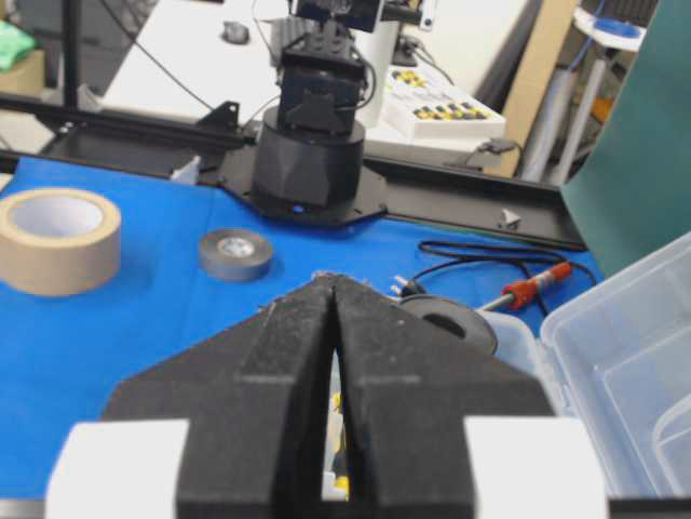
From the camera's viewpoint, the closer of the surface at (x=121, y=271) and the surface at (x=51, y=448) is the surface at (x=51, y=448).
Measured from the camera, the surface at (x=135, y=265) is 698 millimetres away.
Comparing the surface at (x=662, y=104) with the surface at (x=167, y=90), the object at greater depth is the surface at (x=167, y=90).
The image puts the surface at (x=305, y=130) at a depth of 772 millimetres.
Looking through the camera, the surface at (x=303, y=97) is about 736 millimetres away.
